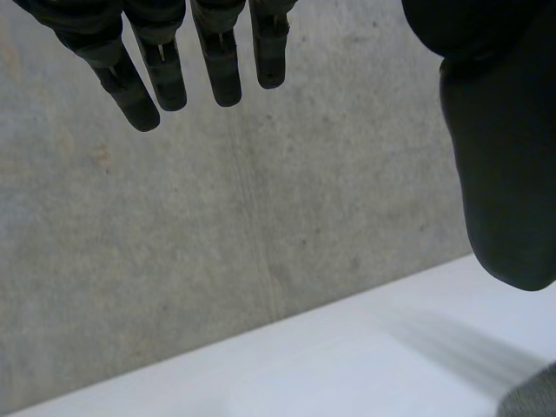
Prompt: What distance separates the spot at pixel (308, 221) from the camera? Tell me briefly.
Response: About 0.740 m.

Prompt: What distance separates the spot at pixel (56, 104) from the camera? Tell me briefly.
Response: About 0.583 m.

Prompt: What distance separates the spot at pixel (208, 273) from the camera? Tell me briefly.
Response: About 0.678 m.

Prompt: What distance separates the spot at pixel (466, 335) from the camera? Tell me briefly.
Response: About 0.536 m.

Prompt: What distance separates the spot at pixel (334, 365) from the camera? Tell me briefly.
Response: About 0.535 m.

